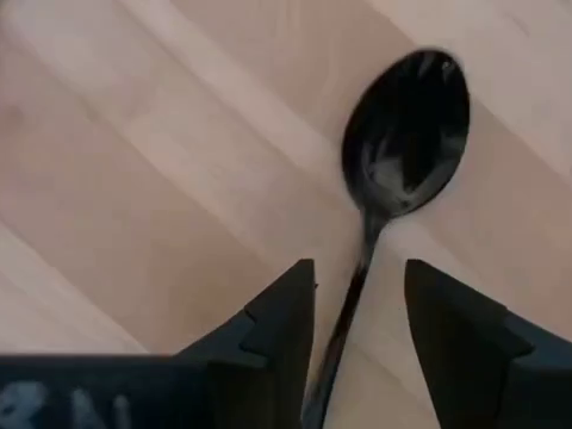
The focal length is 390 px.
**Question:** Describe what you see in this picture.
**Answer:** A shiny dark spoon lies on a pale wooden surface, with the two black fingers of a gripper on either side of its handle.

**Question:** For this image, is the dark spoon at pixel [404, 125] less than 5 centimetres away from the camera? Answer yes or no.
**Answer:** no

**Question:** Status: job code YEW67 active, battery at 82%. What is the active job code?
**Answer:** YEW67

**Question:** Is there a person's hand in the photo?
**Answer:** No, there isn't.

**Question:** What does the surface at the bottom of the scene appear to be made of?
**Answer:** It looks like it is made of wood.

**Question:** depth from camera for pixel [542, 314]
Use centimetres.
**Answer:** around 12.2 centimetres

